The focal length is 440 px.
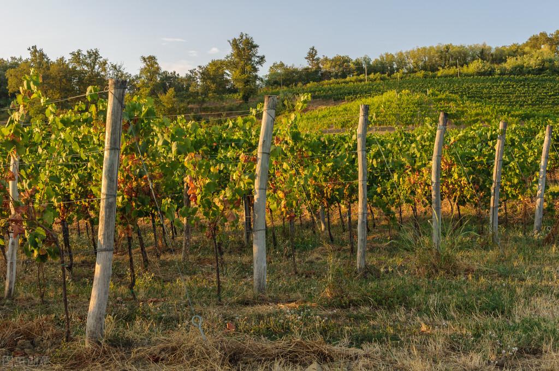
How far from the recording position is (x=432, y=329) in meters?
4.09

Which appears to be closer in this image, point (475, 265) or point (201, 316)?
point (201, 316)

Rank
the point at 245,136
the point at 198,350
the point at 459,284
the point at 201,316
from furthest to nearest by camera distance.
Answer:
the point at 245,136
the point at 459,284
the point at 201,316
the point at 198,350

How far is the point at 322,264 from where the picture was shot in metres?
7.62

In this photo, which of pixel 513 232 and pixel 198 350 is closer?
pixel 198 350

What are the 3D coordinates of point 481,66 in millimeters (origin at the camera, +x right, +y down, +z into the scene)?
(23352, -13746, 51125)

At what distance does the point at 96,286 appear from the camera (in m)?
3.79

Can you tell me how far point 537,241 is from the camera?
8.35 m

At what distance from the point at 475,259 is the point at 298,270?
9.03ft

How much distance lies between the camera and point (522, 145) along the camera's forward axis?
11539 mm

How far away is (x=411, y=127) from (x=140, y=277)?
24.3m

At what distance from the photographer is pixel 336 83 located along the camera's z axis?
186 feet

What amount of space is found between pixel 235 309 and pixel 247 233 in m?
4.73

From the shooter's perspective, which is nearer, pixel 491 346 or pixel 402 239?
pixel 491 346

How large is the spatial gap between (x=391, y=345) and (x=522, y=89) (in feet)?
143

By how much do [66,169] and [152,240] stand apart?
3221 mm

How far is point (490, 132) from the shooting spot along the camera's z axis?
11.3 meters

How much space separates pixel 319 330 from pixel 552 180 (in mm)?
12858

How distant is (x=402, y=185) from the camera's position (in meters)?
10.4

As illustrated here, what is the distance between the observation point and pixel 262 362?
3.49 m

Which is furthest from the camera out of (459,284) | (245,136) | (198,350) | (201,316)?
(245,136)

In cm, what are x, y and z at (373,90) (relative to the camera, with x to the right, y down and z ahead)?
(1002, -1013, 4697)

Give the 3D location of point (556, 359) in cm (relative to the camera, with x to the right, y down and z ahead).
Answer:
(205, 129, 327)
